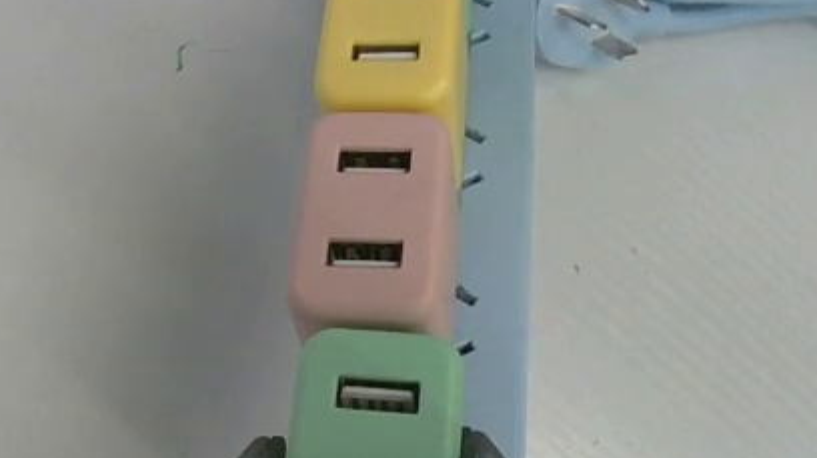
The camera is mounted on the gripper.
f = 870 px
If this image were rotated a full 360 degrees, on which side of the pink plug at column 373, row 221 would the strip be, right or left?
Right.
If a waterline drawn on the image rose steadily from its bottom edge, which of the yellow plug at column 391, row 29 or the strip would it reach first?
The strip.
If this image were projected onto a thin screen and watched from in front of the screen, would the strip appear to the left or right of the pink plug at column 373, row 221?
Right.
In top-left-origin pixel coordinates, is the y of the yellow plug at column 391, row 29 minus the y of the strip negative or positive?
Negative.
